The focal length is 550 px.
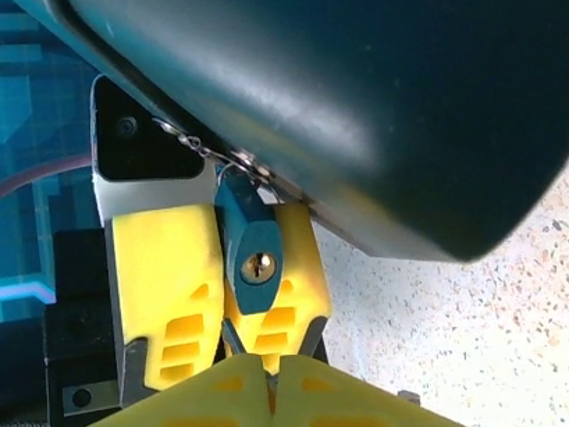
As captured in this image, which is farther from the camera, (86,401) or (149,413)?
(86,401)

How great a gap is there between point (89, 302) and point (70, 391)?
0.099ft

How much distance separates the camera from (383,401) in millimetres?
75

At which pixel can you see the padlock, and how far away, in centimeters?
[253, 249], 12.6 centimeters

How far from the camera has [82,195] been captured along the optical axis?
28.82 inches

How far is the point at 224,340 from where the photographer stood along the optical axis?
154mm

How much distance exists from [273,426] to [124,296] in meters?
0.076

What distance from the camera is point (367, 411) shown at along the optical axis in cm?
7.3

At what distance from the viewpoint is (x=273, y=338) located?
15.7cm

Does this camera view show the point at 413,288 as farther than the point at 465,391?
Yes

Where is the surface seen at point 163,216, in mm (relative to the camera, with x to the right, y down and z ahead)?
(-30, 1, 136)

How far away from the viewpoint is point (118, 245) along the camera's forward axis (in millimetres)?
139

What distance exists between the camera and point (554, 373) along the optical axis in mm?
234

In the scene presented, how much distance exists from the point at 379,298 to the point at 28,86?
0.577 metres

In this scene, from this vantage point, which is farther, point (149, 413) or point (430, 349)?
point (430, 349)

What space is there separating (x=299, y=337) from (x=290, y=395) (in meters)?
0.083

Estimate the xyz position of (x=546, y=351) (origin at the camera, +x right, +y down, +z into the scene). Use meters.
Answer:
(0.111, 0.058, 0.237)

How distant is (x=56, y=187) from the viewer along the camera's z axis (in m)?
0.721
